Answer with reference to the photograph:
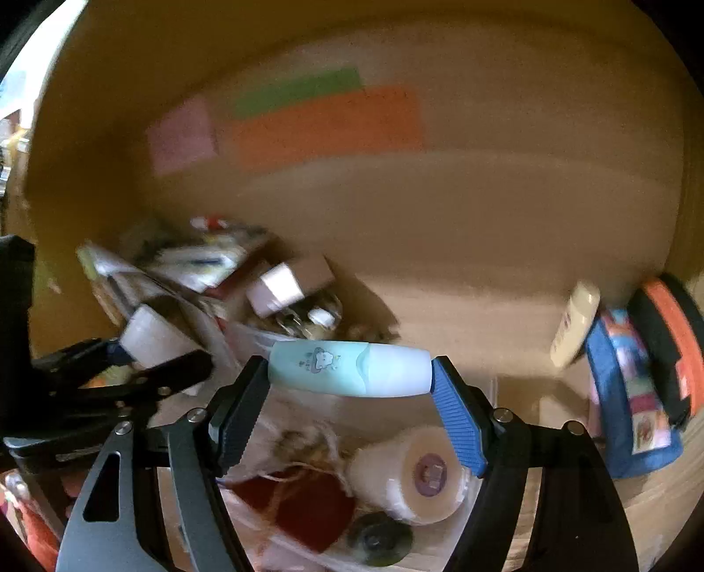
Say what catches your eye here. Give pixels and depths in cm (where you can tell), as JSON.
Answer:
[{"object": "black-orange pouch", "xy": [669, 335]}, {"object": "blue pencil case", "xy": [625, 387]}, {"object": "cream tube", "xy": [574, 324], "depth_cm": 19.7}, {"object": "dark round lid", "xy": [379, 539]}, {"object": "white tape roll", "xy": [414, 475], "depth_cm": 12.7}, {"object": "red pouch", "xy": [308, 506], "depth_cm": 13.4}]

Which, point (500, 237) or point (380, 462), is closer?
point (380, 462)

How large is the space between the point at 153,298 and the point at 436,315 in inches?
13.80

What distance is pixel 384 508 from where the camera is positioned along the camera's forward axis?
0.12 meters

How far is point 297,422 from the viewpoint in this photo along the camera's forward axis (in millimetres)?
172

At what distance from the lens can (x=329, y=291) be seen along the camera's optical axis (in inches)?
12.84

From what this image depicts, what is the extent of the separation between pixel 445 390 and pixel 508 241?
0.20 m

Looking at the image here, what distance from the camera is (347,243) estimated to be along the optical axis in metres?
0.29

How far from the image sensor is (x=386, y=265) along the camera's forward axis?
0.30m

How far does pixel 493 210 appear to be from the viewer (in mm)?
220

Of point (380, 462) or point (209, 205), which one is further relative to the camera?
point (209, 205)

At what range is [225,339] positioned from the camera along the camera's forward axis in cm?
25.7

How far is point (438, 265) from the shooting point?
27.4 centimetres

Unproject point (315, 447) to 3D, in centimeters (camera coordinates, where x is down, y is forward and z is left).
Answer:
(11.0, 17.0, 2.4)

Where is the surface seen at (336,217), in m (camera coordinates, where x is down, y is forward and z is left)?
(-0.080, 0.281, 0.013)

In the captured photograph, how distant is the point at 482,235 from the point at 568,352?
0.16 metres

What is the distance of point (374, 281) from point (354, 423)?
0.16 m

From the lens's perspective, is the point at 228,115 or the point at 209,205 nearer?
the point at 228,115
